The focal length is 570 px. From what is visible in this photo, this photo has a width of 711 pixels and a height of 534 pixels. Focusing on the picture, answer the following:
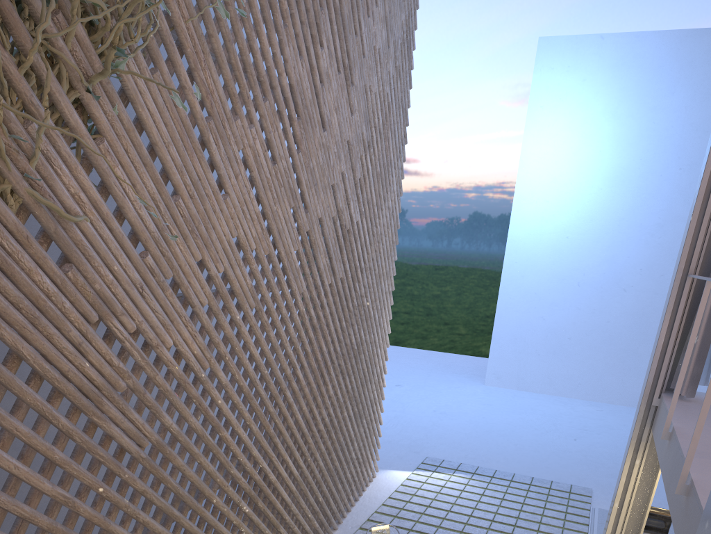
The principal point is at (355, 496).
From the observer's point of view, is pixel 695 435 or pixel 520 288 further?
pixel 520 288

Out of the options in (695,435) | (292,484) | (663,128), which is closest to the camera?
(695,435)

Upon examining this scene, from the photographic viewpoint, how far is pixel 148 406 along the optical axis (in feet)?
5.79

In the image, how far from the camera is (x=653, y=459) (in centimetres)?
269

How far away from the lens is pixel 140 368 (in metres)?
1.77

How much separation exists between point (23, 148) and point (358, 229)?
101 inches

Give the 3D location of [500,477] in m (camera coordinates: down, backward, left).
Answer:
(-0.18, -5.33, -1.35)

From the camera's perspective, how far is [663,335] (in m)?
2.44

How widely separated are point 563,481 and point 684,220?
14.7 feet

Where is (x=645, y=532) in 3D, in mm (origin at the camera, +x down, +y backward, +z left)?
(241, -3913, -1986)

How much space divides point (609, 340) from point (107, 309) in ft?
26.3

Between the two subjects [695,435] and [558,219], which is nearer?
[695,435]

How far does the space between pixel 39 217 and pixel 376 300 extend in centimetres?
312

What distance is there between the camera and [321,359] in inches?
126

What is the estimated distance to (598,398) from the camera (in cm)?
842

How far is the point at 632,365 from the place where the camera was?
8.09 meters

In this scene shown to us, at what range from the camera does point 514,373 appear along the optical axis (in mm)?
8753

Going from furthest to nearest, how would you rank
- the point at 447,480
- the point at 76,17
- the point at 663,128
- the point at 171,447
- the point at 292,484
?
the point at 663,128 → the point at 447,480 → the point at 292,484 → the point at 171,447 → the point at 76,17

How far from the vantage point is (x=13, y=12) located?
43.8 inches

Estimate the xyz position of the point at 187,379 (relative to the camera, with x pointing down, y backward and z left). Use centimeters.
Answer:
(-40, -192, 57)

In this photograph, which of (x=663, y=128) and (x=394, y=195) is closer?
(x=394, y=195)

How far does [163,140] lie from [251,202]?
1.78 feet

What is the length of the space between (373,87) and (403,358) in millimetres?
7506
